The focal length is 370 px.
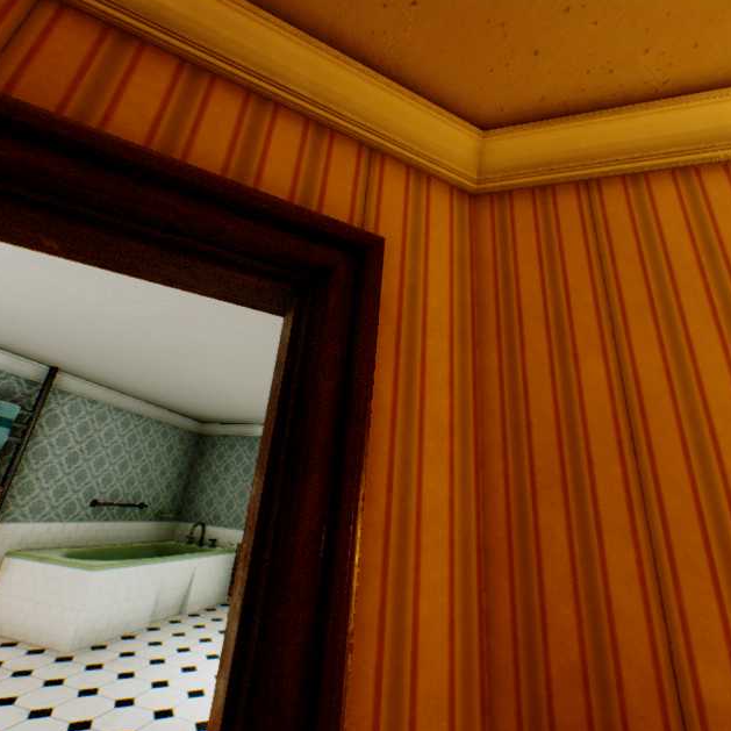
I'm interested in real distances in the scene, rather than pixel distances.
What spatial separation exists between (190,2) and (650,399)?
73.3 inches

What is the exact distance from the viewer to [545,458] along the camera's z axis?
1.13 m

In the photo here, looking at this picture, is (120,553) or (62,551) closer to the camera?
(62,551)

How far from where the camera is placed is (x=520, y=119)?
1481 mm

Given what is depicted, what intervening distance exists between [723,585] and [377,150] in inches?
65.6

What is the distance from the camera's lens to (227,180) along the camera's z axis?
92cm

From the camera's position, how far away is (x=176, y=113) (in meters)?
1.10

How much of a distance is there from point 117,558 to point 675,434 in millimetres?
7555

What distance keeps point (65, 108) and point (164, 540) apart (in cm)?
807

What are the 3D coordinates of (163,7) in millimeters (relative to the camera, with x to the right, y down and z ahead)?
(-618, -1094, 1127)

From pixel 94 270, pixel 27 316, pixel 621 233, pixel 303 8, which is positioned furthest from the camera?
pixel 27 316

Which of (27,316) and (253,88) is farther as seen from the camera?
(27,316)

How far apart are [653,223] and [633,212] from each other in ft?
0.26

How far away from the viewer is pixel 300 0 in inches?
46.8

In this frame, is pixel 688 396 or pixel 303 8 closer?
pixel 688 396

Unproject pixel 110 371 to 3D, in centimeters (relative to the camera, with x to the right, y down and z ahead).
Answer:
(-355, 8, 518)

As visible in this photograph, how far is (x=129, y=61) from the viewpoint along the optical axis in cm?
109

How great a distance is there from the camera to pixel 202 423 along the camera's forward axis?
8113mm

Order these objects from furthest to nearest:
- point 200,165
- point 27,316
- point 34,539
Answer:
point 34,539, point 27,316, point 200,165

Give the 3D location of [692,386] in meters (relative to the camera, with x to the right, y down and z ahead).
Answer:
(0.96, 0.06, 1.10)

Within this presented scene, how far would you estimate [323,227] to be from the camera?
1000 mm

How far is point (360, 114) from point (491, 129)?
22.3 inches

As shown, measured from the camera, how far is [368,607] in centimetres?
91
